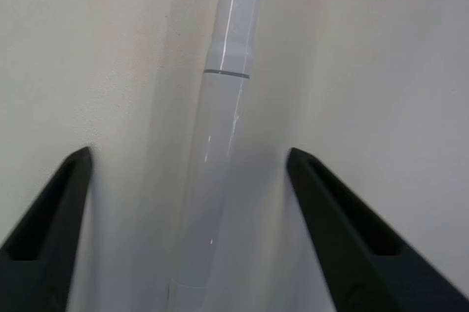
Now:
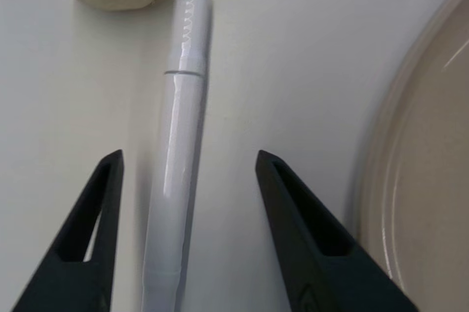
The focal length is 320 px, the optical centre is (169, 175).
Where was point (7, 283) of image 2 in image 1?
out of view
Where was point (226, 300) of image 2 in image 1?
out of view
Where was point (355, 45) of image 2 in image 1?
out of view
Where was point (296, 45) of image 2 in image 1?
out of view
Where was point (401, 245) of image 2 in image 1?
out of view
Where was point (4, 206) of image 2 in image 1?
out of view
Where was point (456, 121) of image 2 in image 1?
out of view
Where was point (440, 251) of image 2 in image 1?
out of view
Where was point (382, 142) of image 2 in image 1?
out of view
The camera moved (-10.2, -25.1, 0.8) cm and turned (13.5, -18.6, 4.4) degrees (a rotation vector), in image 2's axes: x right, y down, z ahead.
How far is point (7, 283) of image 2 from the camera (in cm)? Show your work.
Match in image 1: out of view, so can't triangulate
Estimated depth ≈ 18.5 cm
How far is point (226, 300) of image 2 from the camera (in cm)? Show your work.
Match in image 1: out of view, so can't triangulate
Estimated depth ≈ 14.4 cm
